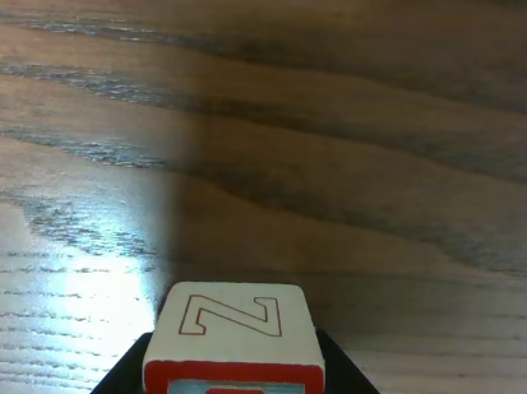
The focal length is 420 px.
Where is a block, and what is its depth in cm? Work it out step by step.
Location: (234, 358)
Edges: (143, 362), (322, 362)
Apparent size = 322 - 143 = 179 px
Physical size ~ 3.0 cm
Distance = focal length * physical size / apparent size = 420 * 3.0 / 179 = 7.0 cm
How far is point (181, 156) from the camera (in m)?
0.087
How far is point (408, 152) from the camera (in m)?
0.085
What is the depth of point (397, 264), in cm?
9.2
